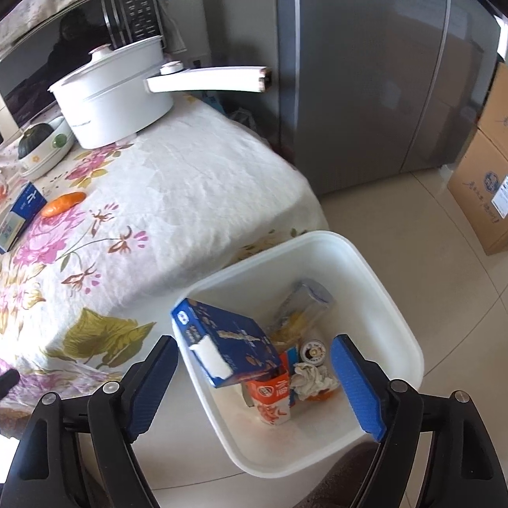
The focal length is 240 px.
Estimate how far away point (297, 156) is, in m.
0.45
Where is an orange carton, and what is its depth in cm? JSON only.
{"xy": [271, 395], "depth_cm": 32.2}
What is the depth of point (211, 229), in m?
0.23
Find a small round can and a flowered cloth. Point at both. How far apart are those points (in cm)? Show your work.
Small round can: at (314, 352), depth ≈ 38.7 cm
Flowered cloth: at (183, 195), depth ≈ 25.5 cm
Difference across the image ≈ 28.7 cm
Depth difference = 38.7 - 25.5 = 13.2 cm
Straight-line distance = √(difference across the image² + depth difference²) = √(28.7² + 13.2²) = 31.6 cm
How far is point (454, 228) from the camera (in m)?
0.58
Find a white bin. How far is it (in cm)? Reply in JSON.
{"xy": [390, 309], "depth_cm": 23.1}
